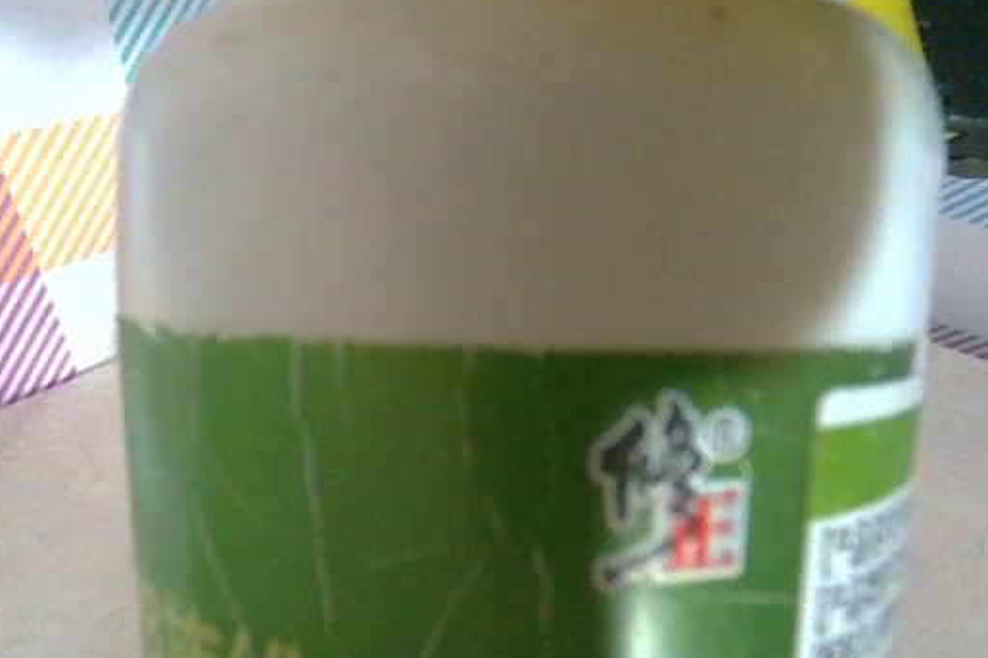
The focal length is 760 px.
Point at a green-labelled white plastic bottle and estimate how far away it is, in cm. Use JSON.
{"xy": [528, 231], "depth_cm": 4.5}
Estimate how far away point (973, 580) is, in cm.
39.3
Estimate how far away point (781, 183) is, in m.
0.05
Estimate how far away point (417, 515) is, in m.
0.05
